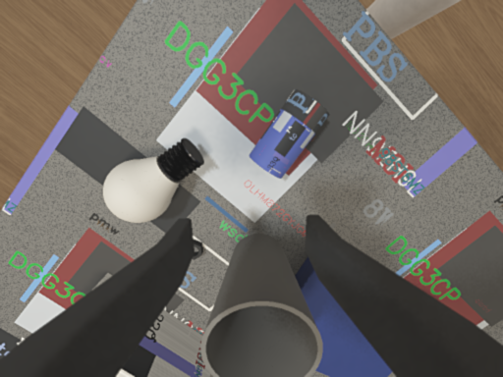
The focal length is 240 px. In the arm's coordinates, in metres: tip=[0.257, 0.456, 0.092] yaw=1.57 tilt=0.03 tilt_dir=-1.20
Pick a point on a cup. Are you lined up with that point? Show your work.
Cup: at (260, 327)
Where the gripper would land: (251, 180)
Offset right in the picture ≈ 0.006 m
Offset up in the picture ≈ -0.107 m
Picture right, in the arm's axes = (cos(yaw), sin(yaw)) = (cos(1.57), sin(1.57)) = (0.001, 1.000)
Picture up, in the arm's axes = (-sin(yaw), cos(yaw)) = (-1.000, 0.001)
Move = offset right × picture right + offset up × picture up = 0.006 × (0.001, 1.000) + (-0.107) × (-1.000, 0.001) = (0.107, 0.006) m
New position = tip + move = (0.257, 0.456) + (0.107, 0.006) = (0.364, 0.462) m
Distance to move = √(0.107² + 0.006²) = 0.107 m
Lined up (within 0.02 m)? 0.107 ≥ 0.02, so no
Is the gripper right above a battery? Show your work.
Battery: at (289, 134)
Where the gripper would land: (251, 180)
Offset right in the picture ≈ 0.029 m
Offset up in the picture ≈ 0.043 m
Picture right, in the arm's axes = (cos(yaw), sin(yaw)) = (cos(1.57), sin(1.57)) = (0.001, 1.000)
Picture up, in the arm's axes = (-sin(yaw), cos(yaw)) = (-1.000, 0.001)
Move = offset right × picture right + offset up × picture up = 0.029 × (0.001, 1.000) + 0.043 × (-1.000, 0.001) = (-0.043, 0.029) m
New position = tip + move = (0.257, 0.456) + (-0.043, 0.029) = (0.214, 0.485) m
Distance to move = √((-0.043)² + 0.029²) = 0.052 m
Lined up (within 0.02 m)? 0.052 ≥ 0.02, so no
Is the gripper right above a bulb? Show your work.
Bulb: at (149, 183)
Where the gripper would land: (251, 180)
Offset right in the picture ≈ -0.073 m
Offset up in the picture ≈ 0.011 m
Picture right, in the arm's axes = (cos(yaw), sin(yaw)) = (cos(1.57), sin(1.57)) = (0.001, 1.000)
Picture up, in the arm's axes = (-sin(yaw), cos(yaw)) = (-1.000, 0.001)
Move = offset right × picture right + offset up × picture up = -0.073 × (0.001, 1.000) + 0.011 × (-1.000, 0.001) = (-0.011, -0.073) m
New position = tip + move = (0.257, 0.456) + (-0.011, -0.073) = (0.246, 0.383) m
Distance to move = √((-0.011)² + (-0.073)²) = 0.074 m
Lined up (within 0.02 m)? 0.074 ≥ 0.02, so no
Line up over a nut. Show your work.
Nut: at (198, 247)
Where the gripper would land: (251, 180)
Offset right in the picture ≈ -0.051 m
Offset up in the picture ≈ -0.063 m
Picture right, in the arm's axes = (cos(yaw), sin(yaw)) = (cos(1.57), sin(1.57)) = (0.001, 1.000)
Picture up, in the arm's axes = (-sin(yaw), cos(yaw)) = (-1.000, 0.001)
Move = offset right × picture right + offset up × picture up = -0.051 × (0.001, 1.000) + (-0.063) × (-1.000, 0.001) = (0.063, -0.051) m
New position = tip + move = (0.257, 0.456) + (0.063, -0.051) = (0.320, 0.405) m
Distance to move = √(0.063² + (-0.051)²) = 0.081 m
Lined up before moving (within 0.02 m)? 0.081 ≥ 0.02, so no
